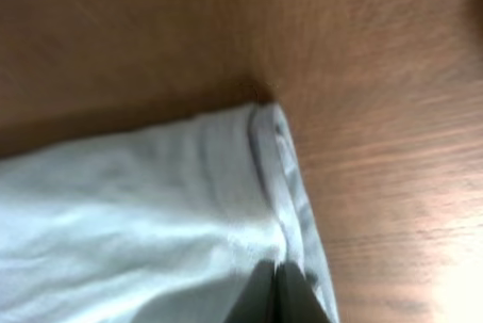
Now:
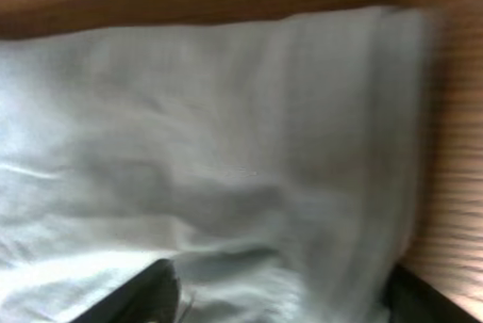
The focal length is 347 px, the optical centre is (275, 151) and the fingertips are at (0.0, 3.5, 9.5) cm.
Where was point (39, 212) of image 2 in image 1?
[29, 294]
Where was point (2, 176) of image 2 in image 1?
out of view
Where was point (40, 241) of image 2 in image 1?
[36, 316]
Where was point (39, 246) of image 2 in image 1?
[36, 321]
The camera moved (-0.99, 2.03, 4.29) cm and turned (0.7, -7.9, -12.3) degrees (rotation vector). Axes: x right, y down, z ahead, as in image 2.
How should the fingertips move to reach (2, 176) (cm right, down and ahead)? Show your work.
Match in image 1: out of view, so can't triangulate
Estimated depth ≈ 13.2 cm
Right of the camera = (x − centre x) × depth / focal length = (2 − 275) × 13.2 / 347 = -10.4 cm
Down from the camera = (y − centre y) × depth / focal length = (176 − 151) × 13.2 / 347 = 1.0 cm
Offset = (right, down, depth) − fingertips = (-10.4, 1.0, 13.2) − (0.0, 3.5, 9.5) = (-10.4, -2.5, 3.7) cm
Between the fingers? no
